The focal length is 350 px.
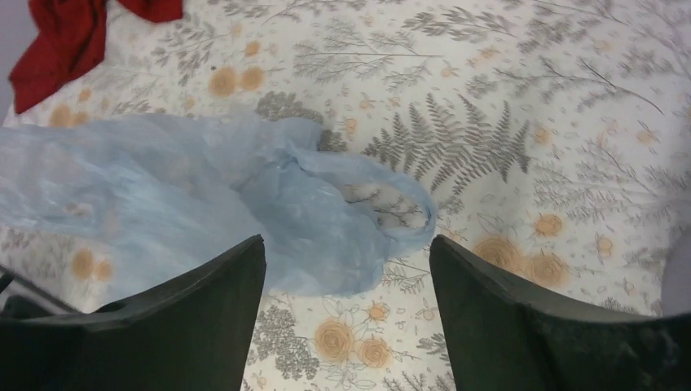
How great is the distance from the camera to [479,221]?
0.324 m

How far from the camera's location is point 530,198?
1.029ft

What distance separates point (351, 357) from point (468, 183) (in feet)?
0.660

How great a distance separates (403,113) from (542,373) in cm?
31.9

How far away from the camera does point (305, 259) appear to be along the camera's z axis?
1.100ft

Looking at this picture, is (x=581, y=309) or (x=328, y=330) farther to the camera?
(x=328, y=330)

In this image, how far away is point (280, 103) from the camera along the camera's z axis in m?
0.402

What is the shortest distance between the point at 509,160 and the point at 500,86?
0.073 metres

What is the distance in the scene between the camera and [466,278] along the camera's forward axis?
0.103 m

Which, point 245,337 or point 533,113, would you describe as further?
point 533,113

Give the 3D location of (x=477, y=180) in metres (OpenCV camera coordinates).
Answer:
(0.121, -0.018, 0.329)

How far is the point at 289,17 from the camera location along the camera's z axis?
16.27 inches

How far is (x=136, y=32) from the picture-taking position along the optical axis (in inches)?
19.08

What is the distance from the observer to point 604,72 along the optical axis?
309 millimetres

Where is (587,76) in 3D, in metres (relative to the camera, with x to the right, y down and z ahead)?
(0.214, -0.110, 0.312)

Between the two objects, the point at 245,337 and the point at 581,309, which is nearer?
the point at 581,309

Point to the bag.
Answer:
(204, 196)

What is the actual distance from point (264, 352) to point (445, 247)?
0.307 metres
